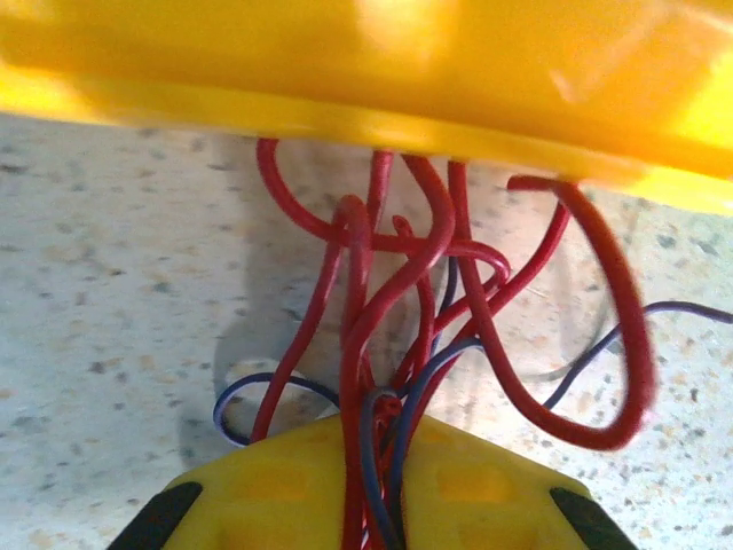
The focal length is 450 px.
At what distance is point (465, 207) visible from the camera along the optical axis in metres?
0.086

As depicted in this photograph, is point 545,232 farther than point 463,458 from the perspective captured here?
Yes

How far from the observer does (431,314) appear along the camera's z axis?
0.293 feet

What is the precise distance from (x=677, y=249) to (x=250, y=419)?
10.1 centimetres

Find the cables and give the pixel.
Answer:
(355, 285)

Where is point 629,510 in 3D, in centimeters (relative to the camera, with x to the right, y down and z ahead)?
(6.9, 6.2, 11.6)

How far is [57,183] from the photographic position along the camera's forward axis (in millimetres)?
75

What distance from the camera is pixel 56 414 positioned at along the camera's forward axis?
8.4 cm

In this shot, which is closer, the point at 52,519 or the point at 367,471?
the point at 367,471

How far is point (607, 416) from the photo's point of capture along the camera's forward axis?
0.354 feet

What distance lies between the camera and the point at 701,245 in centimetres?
10.1

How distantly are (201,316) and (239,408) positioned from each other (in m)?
0.021

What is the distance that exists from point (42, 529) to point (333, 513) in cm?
7.0

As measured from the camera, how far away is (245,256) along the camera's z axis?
0.274ft

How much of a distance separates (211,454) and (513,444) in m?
0.068

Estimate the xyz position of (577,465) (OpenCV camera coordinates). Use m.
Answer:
(0.052, 0.047, 0.110)

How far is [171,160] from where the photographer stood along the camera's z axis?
7.7 centimetres
